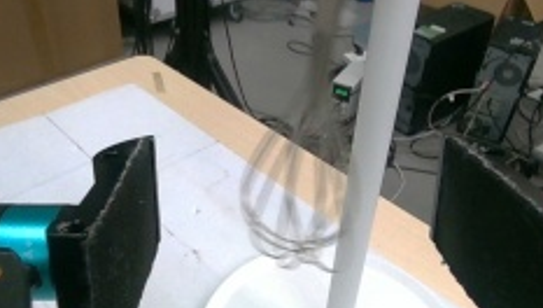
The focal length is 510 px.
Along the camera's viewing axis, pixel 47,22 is six feet out.
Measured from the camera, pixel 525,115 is six feet away.
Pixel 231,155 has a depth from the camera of two feet.
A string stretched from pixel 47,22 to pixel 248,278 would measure six feet.
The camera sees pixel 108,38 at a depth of seven feet.
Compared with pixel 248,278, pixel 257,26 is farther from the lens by seven feet.
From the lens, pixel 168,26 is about eight feet away.
